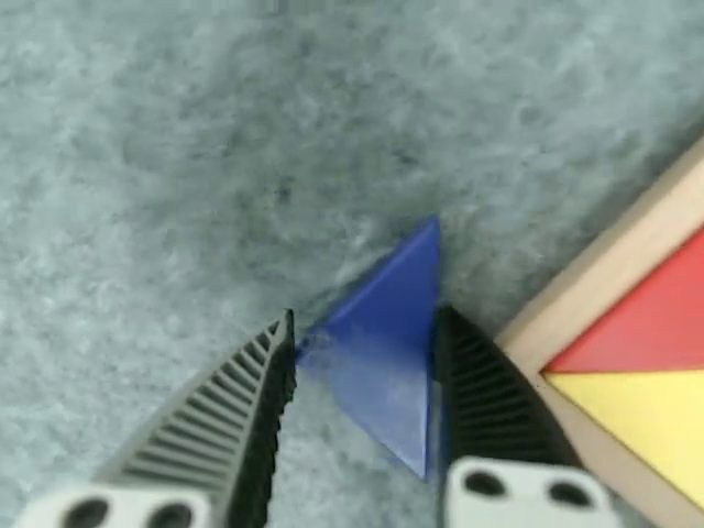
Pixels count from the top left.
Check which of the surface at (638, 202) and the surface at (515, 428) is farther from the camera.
the surface at (638, 202)
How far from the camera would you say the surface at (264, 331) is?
111 millimeters
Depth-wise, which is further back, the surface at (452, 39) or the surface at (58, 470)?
the surface at (58, 470)
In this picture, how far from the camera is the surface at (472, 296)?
119 millimeters
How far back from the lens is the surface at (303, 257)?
120 millimeters
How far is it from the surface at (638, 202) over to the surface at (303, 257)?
75 millimeters
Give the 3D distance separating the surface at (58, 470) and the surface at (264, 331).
84 millimeters
